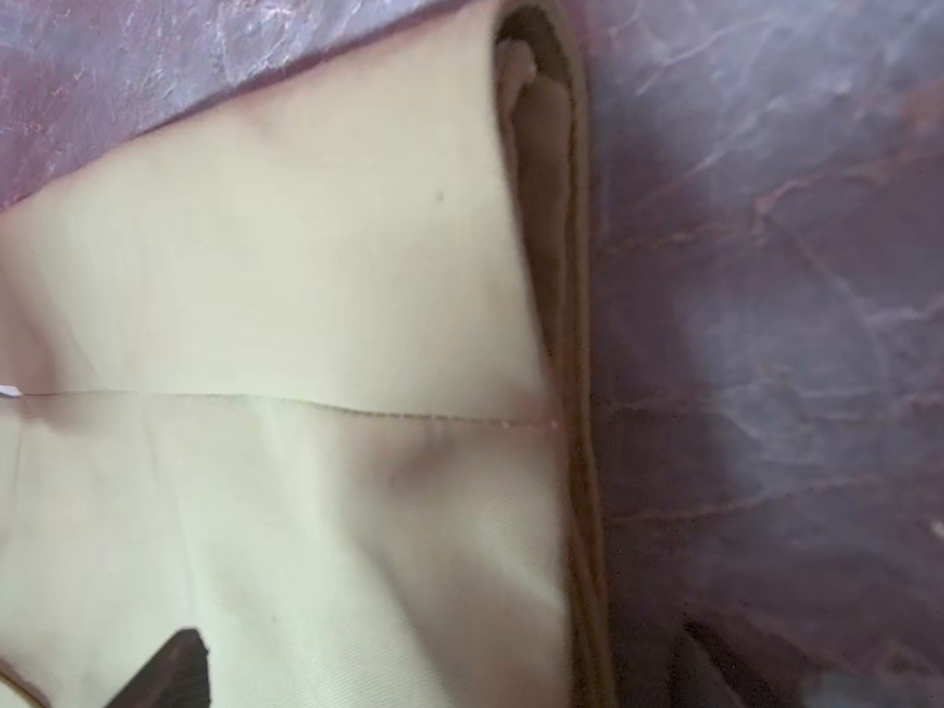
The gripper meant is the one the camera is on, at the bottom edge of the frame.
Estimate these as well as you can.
Operator: How far ahead of the fingertips is the folded-over roll @ (279,312), measured along the gripper's pointing direction?
Robot: 0.061 meters
Operator: Looking at this frame, should the TCP go left to align with the folded-over roll @ (279,312)? Reply YES or NO.
Robot: YES
Operator: Which way, up or down in its own camera frame, should the end effector shift to point directly at the folded-over roll @ (279,312)?
Robot: Up
